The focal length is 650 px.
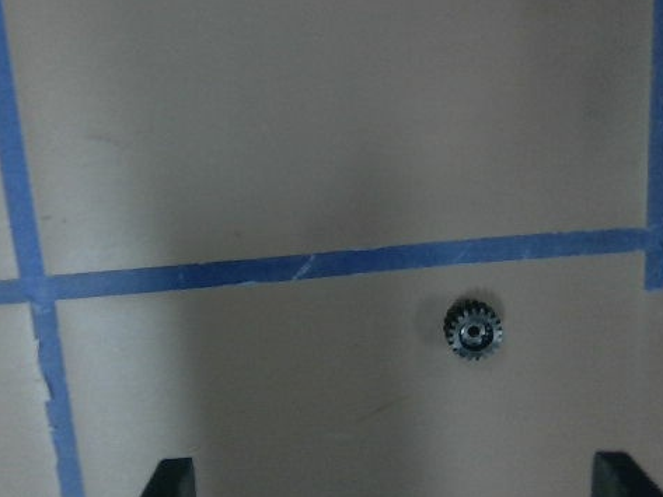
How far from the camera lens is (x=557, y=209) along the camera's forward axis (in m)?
0.251

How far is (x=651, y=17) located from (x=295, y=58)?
0.131 m

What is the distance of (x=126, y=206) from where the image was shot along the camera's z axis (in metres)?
0.248

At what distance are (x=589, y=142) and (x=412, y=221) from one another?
0.240 ft

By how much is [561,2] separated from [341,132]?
0.093 metres

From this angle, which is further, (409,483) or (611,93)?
(409,483)

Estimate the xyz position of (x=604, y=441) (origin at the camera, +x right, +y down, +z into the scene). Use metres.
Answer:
(0.115, 0.081, 0.273)

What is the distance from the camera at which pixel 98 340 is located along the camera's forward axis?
0.851ft

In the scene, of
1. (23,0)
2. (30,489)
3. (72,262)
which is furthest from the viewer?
(30,489)

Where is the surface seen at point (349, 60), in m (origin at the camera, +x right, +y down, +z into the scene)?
(0.007, -0.069, 0.237)

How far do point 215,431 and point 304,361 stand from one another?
4.8cm

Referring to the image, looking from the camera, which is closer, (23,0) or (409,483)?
(23,0)

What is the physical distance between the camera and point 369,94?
240mm

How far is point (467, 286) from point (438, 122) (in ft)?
0.215

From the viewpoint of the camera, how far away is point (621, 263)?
0.256 meters

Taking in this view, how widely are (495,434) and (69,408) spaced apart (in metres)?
0.175

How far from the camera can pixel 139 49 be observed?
0.235 meters

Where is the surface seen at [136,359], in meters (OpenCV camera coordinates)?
(-0.078, 0.044, 0.261)

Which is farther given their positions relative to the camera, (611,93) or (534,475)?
(534,475)

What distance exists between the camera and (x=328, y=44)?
0.773 feet

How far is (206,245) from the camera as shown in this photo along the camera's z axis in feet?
0.825

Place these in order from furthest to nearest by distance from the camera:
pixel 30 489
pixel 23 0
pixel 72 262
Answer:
pixel 30 489
pixel 72 262
pixel 23 0

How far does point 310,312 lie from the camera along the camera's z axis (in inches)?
10.17
